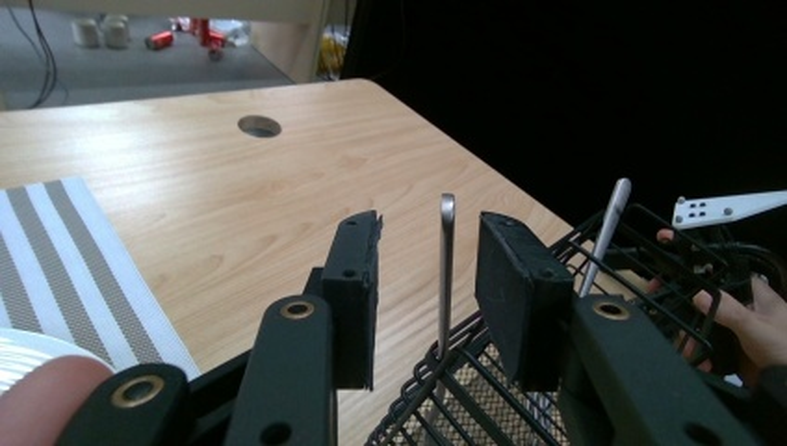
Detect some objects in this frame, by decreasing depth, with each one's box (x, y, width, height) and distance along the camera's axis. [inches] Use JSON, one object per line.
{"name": "red can", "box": [145, 32, 29, 18], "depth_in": 76.2}
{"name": "white cup", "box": [102, 20, 28, 28], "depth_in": 71.4}
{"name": "white cup", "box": [72, 19, 28, 29], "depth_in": 69.1}
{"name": "striped placemat", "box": [0, 178, 199, 201], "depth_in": 10.6}

